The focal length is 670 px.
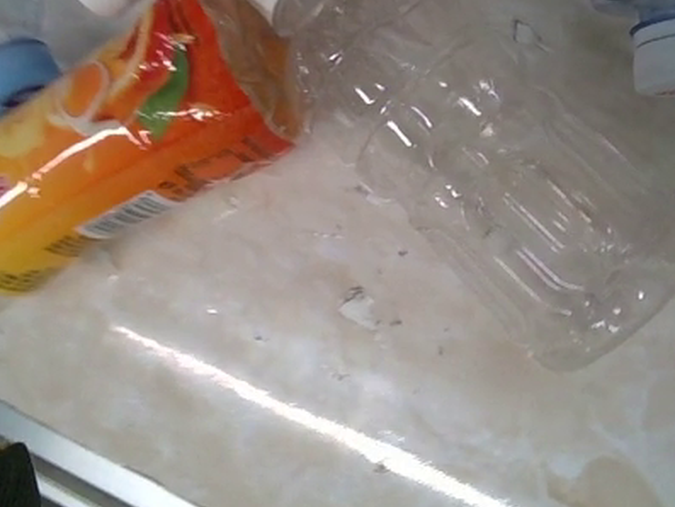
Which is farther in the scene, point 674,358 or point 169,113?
point 674,358

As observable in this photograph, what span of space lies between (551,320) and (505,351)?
0.064 feet

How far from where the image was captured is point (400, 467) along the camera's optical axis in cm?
25.2

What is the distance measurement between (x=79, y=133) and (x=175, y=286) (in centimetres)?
8.3

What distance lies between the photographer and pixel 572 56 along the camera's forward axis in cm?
22.4

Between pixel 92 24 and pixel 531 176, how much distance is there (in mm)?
180

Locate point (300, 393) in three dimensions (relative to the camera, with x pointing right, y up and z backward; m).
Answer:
(-0.014, -0.054, -0.260)

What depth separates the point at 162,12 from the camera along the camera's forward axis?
7.96 inches

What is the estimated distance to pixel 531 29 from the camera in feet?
0.745

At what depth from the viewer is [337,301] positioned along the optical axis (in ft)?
0.832

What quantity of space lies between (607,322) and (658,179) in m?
0.051

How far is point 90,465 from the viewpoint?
0.289 m

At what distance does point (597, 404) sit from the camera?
0.759 feet

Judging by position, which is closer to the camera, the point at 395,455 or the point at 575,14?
the point at 575,14

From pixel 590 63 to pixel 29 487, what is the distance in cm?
20.6

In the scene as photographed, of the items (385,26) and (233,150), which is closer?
(233,150)

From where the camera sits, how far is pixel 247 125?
0.201m

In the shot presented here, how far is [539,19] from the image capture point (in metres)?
0.226

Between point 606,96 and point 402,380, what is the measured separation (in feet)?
0.406

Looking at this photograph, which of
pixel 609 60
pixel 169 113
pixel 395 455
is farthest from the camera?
pixel 395 455

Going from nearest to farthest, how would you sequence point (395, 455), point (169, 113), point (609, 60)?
point (169, 113), point (609, 60), point (395, 455)

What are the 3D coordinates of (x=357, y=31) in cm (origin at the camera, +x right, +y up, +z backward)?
(0.8, 8.2, -24.4)

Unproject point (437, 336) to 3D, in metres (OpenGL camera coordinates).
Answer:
(0.037, -0.030, -0.244)
